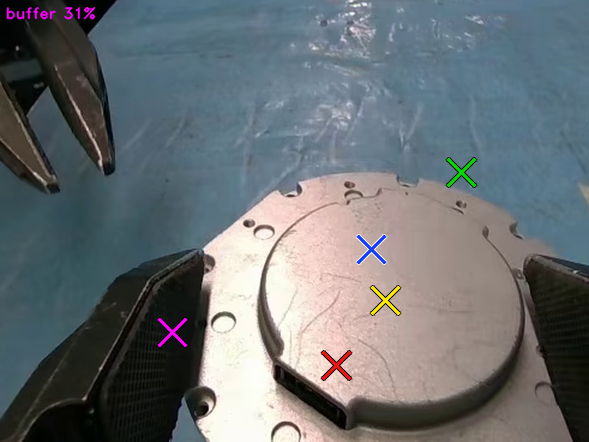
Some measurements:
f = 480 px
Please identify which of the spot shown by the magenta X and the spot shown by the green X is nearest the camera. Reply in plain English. The spot shown by the magenta X is the nearer one.
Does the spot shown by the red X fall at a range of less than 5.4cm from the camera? No
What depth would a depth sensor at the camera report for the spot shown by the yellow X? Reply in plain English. Its depth is about 9.1cm.
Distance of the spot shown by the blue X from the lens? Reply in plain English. It's about 10.1cm away.
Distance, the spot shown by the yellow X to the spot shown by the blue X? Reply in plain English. Estimated: 1.3cm.
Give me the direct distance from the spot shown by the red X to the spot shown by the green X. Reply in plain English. Roughly 14.9cm in a straight line.
